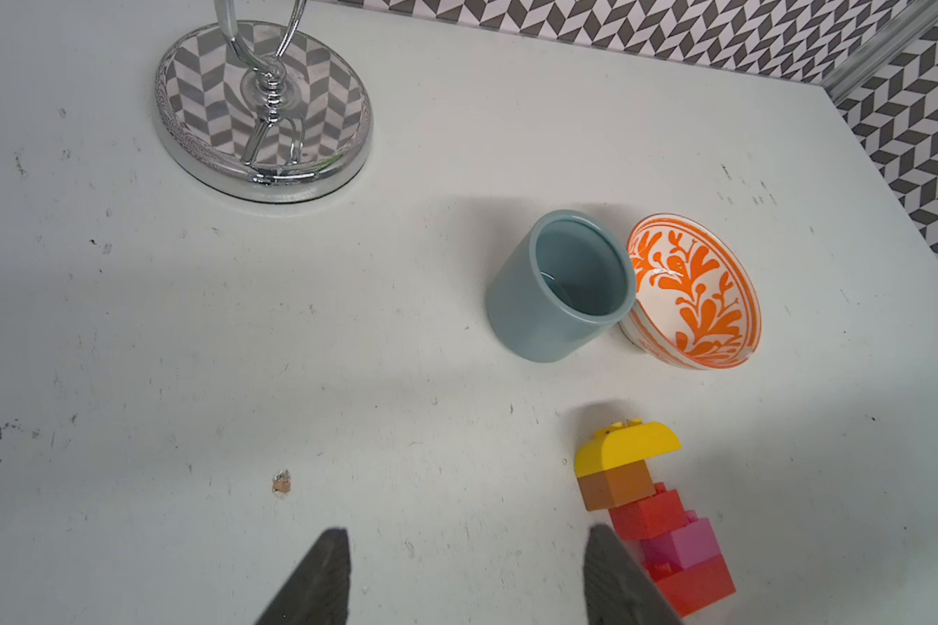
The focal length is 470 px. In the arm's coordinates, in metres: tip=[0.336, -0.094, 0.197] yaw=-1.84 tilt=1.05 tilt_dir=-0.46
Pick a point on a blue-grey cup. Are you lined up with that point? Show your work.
Blue-grey cup: at (536, 305)
Where the gripper would land if it went straight down: (333, 565)
Error right in the picture ≈ 0.099 m
Error up in the picture ≈ 0.127 m
Picture right, in the arm's axes = (cos(yaw), sin(yaw)) = (cos(-1.84), sin(-1.84)) = (-0.266, -0.964)
Picture up, in the arm's axes = (-sin(yaw), cos(yaw)) = (0.964, -0.266)
Move = error right * picture right + error up * picture up = 0.099 * (-0.266, -0.964) + 0.127 * (0.964, -0.266) = (0.096, -0.129) m
New position = tip + move = (0.336, -0.094) + (0.096, -0.129) = (0.432, -0.223) m
Distance to move = sqrt(0.096^2 + (-0.129)^2) = 0.161 m
Lined up (within 0.02 m)? 0.161 >= 0.02, so no
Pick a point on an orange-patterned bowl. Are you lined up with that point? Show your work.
Orange-patterned bowl: at (694, 319)
Where the gripper would land if it went straight down: (333, 565)
Error right in the picture ≈ 0.262 m
Error up in the picture ≈ 0.162 m
Picture right, in the arm's axes = (cos(yaw), sin(yaw)) = (cos(-1.84), sin(-1.84)) = (-0.266, -0.964)
Picture up, in the arm's axes = (-sin(yaw), cos(yaw)) = (0.964, -0.266)
Move = error right * picture right + error up * picture up = 0.262 * (-0.266, -0.964) + 0.162 * (0.964, -0.266) = (0.086, -0.296) m
New position = tip + move = (0.336, -0.094) + (0.086, -0.296) = (0.422, -0.390) m
Distance to move = sqrt(0.086^2 + (-0.296)^2) = 0.308 m
Lined up (within 0.02 m)? 0.308 >= 0.02, so no
